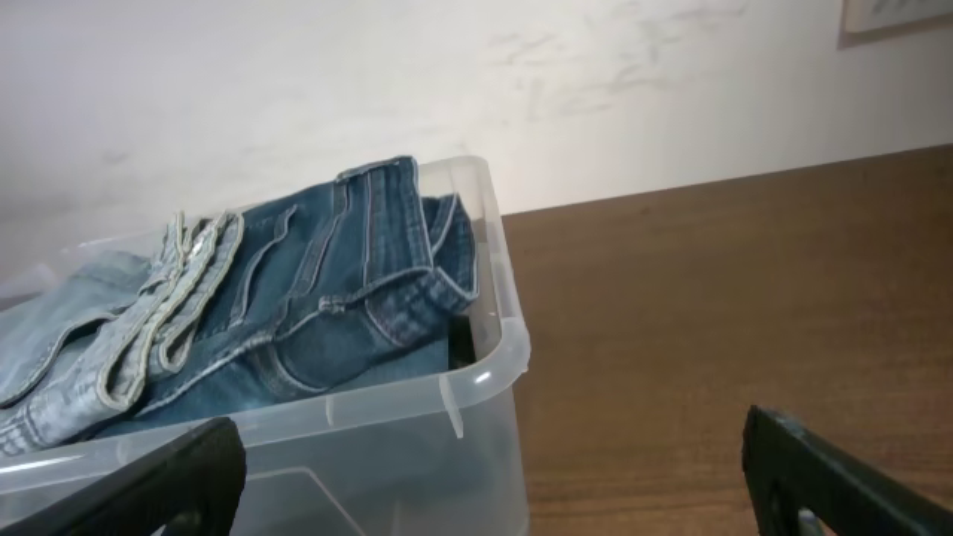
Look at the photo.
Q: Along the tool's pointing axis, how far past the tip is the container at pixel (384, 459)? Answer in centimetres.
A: 9.3cm
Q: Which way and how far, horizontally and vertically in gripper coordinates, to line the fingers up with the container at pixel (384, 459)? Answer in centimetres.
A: Left by 4.1cm, down by 10.2cm
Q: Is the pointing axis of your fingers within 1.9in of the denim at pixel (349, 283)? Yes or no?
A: No
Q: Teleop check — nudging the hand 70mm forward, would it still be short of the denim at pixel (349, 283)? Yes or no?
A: Yes
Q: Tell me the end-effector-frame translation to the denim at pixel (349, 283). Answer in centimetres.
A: Left by 6.8cm, down by 4.7cm, forward by 16.3cm
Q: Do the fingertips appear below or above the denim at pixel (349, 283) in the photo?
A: Below
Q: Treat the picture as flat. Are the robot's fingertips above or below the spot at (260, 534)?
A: Above
